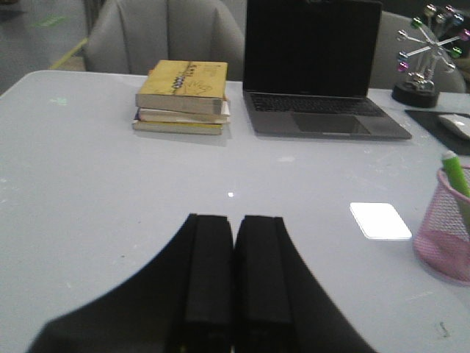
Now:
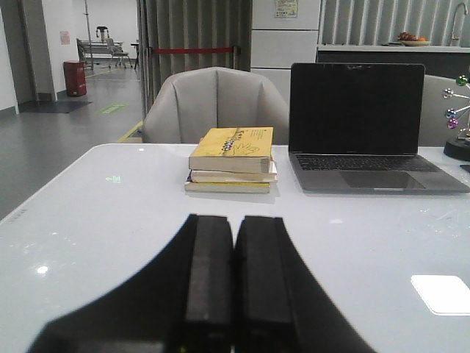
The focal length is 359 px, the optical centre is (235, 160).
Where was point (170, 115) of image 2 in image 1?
[115, 40]
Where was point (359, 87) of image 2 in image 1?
[318, 25]
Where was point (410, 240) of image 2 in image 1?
[351, 186]
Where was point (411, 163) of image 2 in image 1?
[360, 107]
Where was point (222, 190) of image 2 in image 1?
[173, 130]
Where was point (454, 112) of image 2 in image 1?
[405, 55]
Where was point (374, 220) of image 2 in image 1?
[319, 165]
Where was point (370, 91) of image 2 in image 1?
[328, 29]
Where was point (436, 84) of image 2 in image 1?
[391, 23]
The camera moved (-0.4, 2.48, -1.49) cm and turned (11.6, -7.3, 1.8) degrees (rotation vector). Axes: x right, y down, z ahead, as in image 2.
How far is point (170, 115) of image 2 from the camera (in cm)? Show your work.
Same point in image 1: (115, 40)
Lens distortion: small
Without the rotation = (115, 40) rotated by (-11.6, 7.3, -1.8) degrees = (166, 122)
Shift in y = 122 - 115 = 7 px, too small to triangulate
Depth ~ 111.8 cm
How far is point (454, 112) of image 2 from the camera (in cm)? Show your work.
Same point in image 1: (405, 55)
Lens distortion: small
Without the rotation = (405, 55) rotated by (-11.6, 7.3, -1.8) degrees = (454, 120)
Shift in y = 120 - 112 = 8 px, too small to triangulate
Depth ~ 82.2 cm
